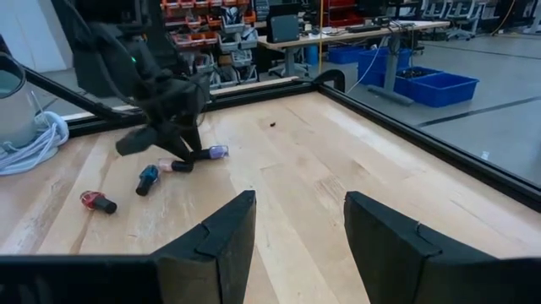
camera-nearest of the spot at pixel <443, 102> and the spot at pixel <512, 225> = The spot at pixel <512, 225>.
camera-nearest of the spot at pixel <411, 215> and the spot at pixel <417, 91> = The spot at pixel <411, 215>.
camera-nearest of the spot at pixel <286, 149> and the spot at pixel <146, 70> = The spot at pixel <146, 70>.
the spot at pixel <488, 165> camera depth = 0.355 meters.
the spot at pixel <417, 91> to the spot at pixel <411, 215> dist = 2.940 meters.
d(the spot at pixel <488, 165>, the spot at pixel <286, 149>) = 0.282 meters.
